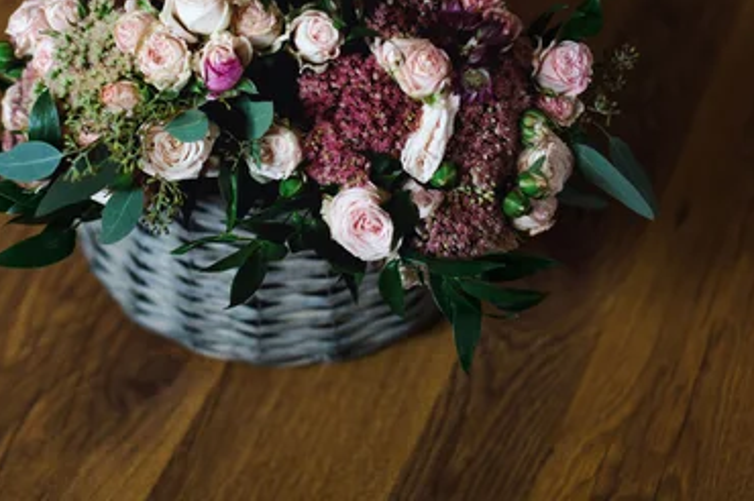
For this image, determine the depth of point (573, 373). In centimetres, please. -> 131.9
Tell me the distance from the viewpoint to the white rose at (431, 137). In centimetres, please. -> 106.9
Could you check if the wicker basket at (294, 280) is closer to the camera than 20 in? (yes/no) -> no
